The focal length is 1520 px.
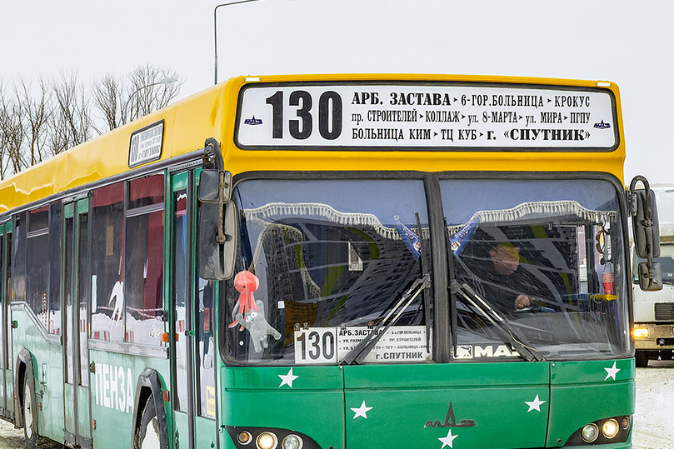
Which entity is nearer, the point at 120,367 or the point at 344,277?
the point at 344,277

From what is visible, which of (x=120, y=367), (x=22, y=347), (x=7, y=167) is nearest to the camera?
(x=120, y=367)

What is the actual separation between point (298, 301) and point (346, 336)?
0.33 metres

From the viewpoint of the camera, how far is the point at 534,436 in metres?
8.49

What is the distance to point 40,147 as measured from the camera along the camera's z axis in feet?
252

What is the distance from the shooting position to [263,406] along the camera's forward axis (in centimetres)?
821

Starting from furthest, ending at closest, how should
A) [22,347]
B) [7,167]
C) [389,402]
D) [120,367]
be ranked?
[7,167]
[22,347]
[120,367]
[389,402]

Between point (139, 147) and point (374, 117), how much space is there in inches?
92.1

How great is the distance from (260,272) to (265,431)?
0.86 meters

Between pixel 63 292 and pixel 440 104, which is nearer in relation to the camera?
pixel 440 104

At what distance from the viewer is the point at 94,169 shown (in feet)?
38.3

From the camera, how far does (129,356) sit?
410 inches

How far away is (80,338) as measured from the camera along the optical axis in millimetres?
11920

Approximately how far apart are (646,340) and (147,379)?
18890mm

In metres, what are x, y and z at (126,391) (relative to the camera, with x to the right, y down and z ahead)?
(-1.46, 1.16, 10.55)

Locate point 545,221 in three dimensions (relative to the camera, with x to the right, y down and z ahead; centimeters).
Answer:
(119, -2, 867)

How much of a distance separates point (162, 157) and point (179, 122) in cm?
39

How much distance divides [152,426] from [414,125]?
2.72m

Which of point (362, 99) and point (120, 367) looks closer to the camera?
point (362, 99)

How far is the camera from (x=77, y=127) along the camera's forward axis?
3020 inches

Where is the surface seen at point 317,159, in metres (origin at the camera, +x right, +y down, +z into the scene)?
(-0.11, -0.37, 8.54)

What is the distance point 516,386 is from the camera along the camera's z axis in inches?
331

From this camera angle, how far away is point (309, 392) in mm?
8226
